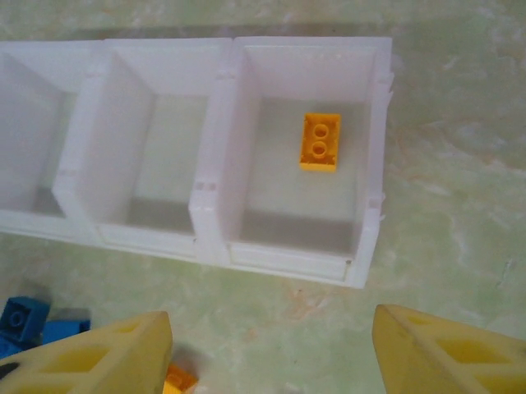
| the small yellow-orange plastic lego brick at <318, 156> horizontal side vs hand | Right |
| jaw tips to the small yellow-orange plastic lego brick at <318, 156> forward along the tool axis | 20 centimetres |
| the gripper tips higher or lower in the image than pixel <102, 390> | Higher |
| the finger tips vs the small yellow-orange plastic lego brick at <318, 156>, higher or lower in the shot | Lower |
